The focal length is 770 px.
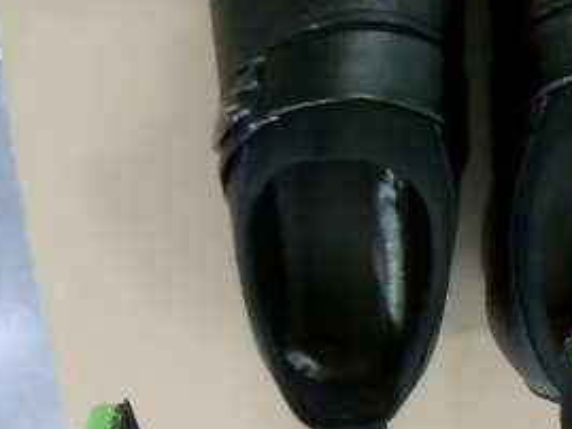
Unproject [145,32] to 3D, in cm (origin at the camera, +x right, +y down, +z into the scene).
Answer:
(-5.5, -7.2, 29.9)

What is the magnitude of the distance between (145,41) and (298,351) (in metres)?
0.138

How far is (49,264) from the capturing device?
1.133 ft

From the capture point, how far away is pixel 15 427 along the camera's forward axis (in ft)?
5.184

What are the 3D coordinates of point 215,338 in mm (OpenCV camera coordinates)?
(-32, 58, 355)

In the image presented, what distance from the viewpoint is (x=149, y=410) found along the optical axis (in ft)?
1.234

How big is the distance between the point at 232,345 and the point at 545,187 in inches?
7.10

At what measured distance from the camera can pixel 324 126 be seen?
207 millimetres

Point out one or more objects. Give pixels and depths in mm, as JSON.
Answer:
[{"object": "shoes", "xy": [341, 32], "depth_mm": 213}]

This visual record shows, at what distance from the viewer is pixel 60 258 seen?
1.128 ft

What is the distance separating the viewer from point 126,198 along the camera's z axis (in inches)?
12.95

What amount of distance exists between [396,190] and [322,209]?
0.077 feet

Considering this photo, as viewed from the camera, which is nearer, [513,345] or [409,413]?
[513,345]

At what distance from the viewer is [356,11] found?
21.3 centimetres

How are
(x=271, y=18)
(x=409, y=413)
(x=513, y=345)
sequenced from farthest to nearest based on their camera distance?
(x=409, y=413) → (x=513, y=345) → (x=271, y=18)

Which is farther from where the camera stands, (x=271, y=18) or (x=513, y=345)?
(x=513, y=345)

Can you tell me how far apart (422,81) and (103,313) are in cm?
20.7

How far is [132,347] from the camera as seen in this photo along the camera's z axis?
360 millimetres
